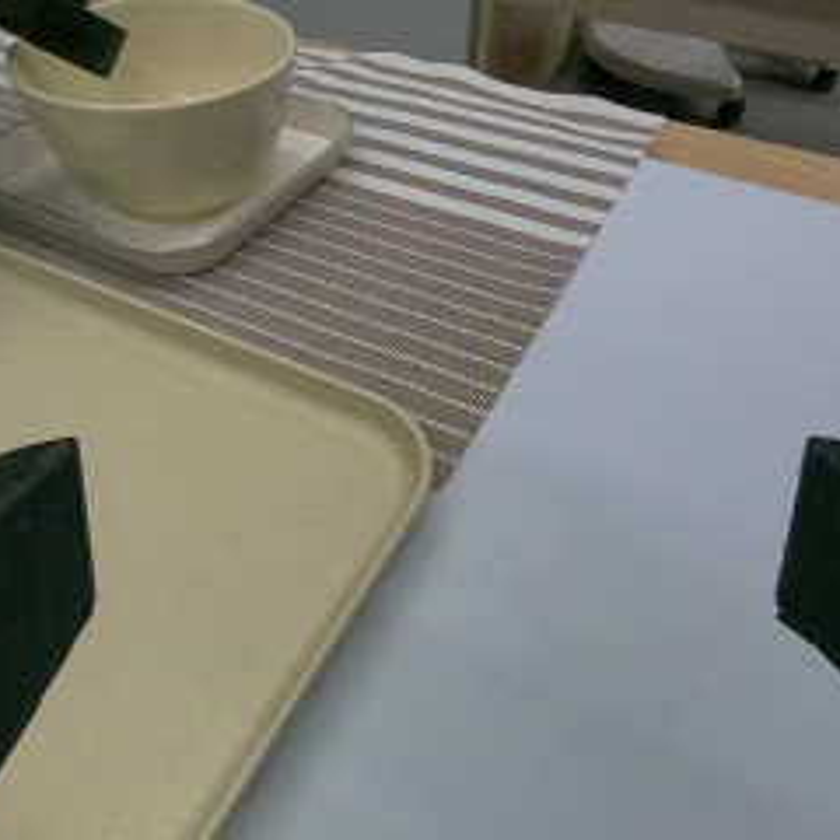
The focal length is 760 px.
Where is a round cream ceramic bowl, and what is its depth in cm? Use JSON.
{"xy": [159, 131], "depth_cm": 29.2}
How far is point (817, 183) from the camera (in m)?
0.40
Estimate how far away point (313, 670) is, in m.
0.19
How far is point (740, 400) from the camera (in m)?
0.28
